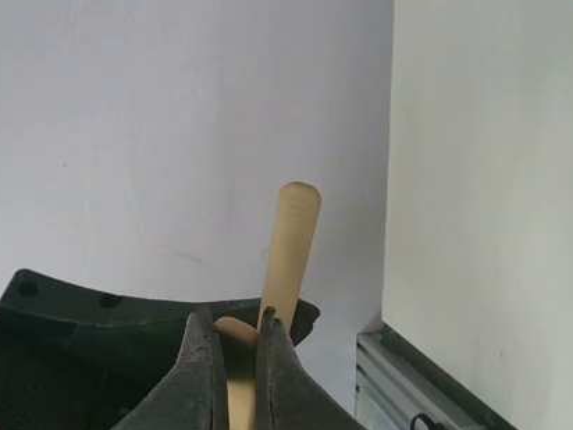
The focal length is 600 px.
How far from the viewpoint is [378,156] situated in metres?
0.742

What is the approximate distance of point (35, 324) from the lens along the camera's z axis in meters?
0.222

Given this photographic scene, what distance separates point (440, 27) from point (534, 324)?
275 millimetres

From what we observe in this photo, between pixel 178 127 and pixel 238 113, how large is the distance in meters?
0.070

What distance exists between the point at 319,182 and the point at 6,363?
1.784ft

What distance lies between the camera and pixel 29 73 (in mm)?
629

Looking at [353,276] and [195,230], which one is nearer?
[195,230]

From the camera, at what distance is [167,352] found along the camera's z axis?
221mm

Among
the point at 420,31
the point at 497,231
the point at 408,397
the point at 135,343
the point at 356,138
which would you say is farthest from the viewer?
the point at 356,138

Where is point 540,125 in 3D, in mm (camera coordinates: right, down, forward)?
(174, -60, 427)

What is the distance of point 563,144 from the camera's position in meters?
0.405

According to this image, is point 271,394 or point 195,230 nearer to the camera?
point 271,394

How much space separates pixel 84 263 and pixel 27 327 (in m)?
0.472

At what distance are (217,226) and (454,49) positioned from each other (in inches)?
12.81

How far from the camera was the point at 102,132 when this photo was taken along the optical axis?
65.8cm

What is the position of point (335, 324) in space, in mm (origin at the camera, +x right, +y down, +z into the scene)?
(62, 142, 770)

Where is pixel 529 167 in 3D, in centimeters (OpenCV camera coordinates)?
(17.1, -3.3, 43.9)

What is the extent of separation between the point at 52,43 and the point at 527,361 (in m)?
0.545

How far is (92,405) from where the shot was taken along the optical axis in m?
0.220

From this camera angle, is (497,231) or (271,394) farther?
(497,231)

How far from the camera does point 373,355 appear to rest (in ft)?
2.397

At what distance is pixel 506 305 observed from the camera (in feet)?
1.541

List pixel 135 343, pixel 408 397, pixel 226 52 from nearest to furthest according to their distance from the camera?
pixel 135 343 < pixel 408 397 < pixel 226 52
